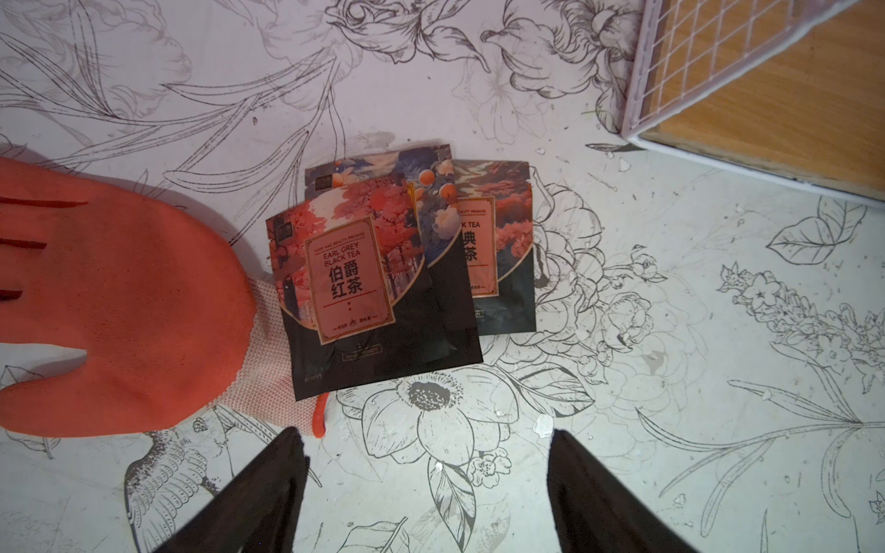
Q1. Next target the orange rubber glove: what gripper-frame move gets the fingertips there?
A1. Left: 15.0 centimetres, then up: 0.3 centimetres, then forward: 6.4 centimetres

